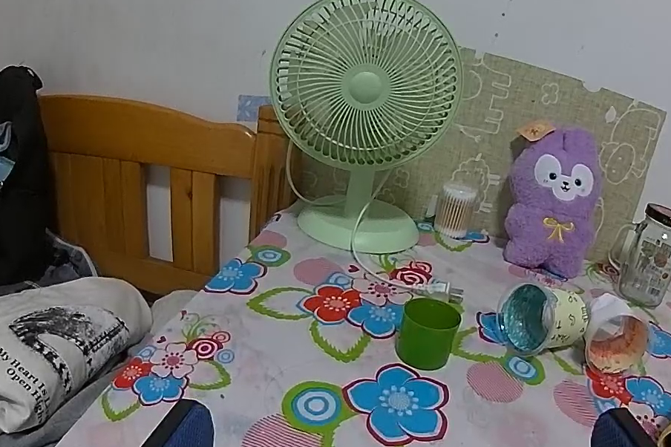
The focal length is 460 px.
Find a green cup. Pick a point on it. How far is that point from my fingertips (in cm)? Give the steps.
Where the fingertips would meet: pixel (397, 392), depth ≈ 13.1 cm
Green cup: pixel (430, 343), depth ≈ 39.0 cm
Forward = object depth − fingertip depth = 39.0 − 13.1 = 25.9 cm
Right of the fingertips ≈ 2.7 cm
Down from the fingertips ≈ 2.5 cm
Distance = √(forward² + right² + down²) = √(25.9² + 2.7² + 2.5²) = 26.2 cm
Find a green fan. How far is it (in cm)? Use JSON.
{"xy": [367, 68], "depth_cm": 45.5}
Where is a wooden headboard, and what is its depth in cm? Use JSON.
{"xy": [104, 142], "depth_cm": 69.9}
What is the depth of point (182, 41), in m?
0.65
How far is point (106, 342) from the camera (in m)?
0.49
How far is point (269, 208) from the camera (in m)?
0.72
